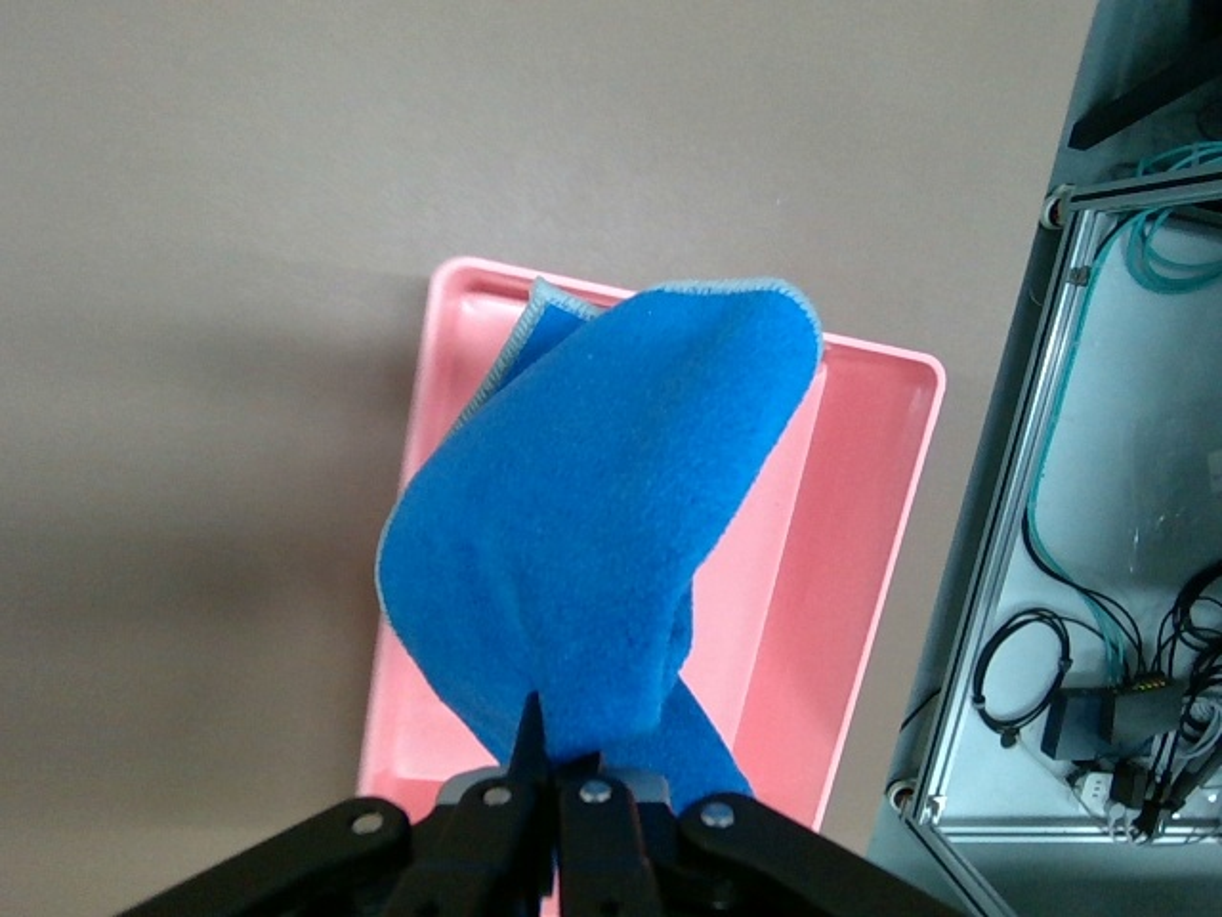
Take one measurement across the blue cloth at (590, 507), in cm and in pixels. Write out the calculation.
Actual size ≈ 9.9 cm
Edge pixels: (549, 752), (625, 302)
Apparent size = √((625 - 549)² + (752 - 302)²) = 456 px
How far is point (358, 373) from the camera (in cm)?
39.6
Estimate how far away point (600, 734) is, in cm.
13.4
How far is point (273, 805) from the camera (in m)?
0.441
